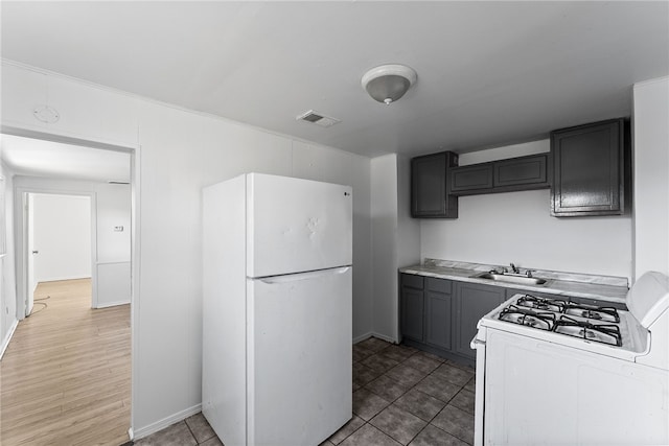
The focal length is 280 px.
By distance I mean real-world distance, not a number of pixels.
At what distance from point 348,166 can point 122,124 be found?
2137 millimetres

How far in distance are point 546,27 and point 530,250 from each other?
2.32 metres

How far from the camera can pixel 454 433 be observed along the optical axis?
1.90m

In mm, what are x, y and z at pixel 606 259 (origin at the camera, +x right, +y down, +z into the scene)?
(2428, 326, 2496)

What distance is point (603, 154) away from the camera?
223 cm

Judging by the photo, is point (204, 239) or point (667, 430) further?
point (204, 239)

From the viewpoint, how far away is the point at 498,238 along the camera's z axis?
10.2 ft

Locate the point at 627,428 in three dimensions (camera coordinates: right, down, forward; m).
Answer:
(1.14, 0.80, 1.09)

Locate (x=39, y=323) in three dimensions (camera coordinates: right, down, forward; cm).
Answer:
(-417, 142, 396)

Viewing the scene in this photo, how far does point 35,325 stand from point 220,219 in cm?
420

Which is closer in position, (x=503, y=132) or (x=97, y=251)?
(x=503, y=132)

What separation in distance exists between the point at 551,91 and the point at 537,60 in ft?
1.55

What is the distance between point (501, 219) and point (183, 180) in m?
3.15

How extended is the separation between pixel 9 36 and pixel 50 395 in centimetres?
266

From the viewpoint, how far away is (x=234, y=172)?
2.34 metres

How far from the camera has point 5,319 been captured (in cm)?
332

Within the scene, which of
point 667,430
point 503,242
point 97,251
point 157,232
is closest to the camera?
point 667,430

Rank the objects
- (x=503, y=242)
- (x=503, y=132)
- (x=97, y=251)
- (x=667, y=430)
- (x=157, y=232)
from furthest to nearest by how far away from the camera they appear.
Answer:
1. (x=97, y=251)
2. (x=503, y=242)
3. (x=503, y=132)
4. (x=157, y=232)
5. (x=667, y=430)

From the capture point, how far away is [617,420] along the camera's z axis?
1108 millimetres

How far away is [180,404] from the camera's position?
202 cm

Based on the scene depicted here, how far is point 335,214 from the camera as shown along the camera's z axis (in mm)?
1890

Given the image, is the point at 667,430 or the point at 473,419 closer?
the point at 667,430

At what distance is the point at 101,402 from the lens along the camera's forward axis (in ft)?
7.32
